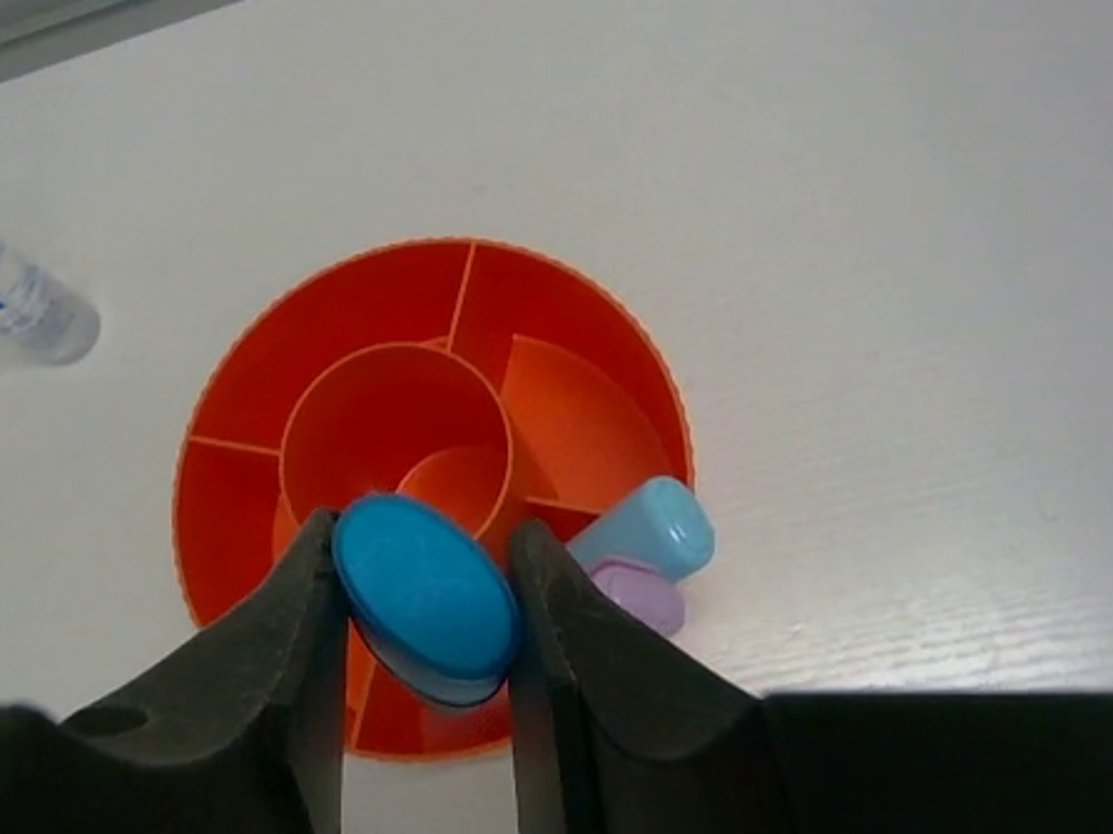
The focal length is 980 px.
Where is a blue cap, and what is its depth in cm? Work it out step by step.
Location: (434, 603)
Edges: (342, 515), (504, 677)
Span in the image = √((504 - 342)² + (677 - 515)²) = 229 px
True span ≈ 2.7 cm
Depth = focal length · true span / span in the image = 980 · 2.7 / 229 = 11.6 cm
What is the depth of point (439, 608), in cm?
11.4
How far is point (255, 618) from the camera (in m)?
0.10
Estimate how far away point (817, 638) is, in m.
0.32
